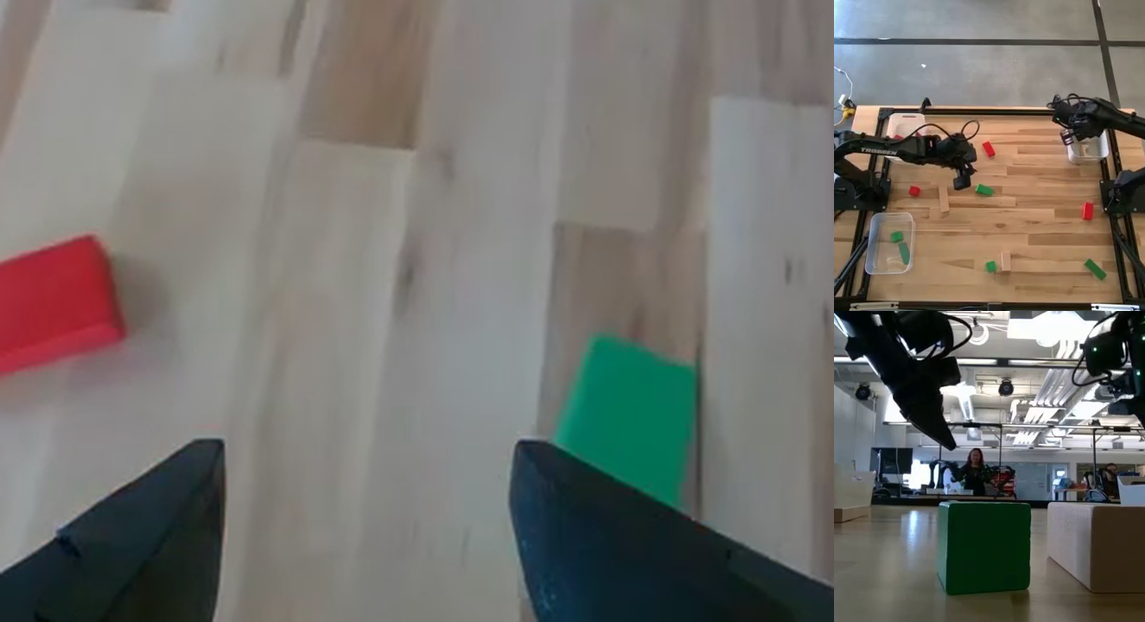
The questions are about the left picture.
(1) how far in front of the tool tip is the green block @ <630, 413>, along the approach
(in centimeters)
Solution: 8.9
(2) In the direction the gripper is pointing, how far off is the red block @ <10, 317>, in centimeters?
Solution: 11.6
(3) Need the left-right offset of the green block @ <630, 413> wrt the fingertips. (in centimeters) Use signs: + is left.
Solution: -7.3
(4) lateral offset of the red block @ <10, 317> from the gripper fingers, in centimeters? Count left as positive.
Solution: 9.6
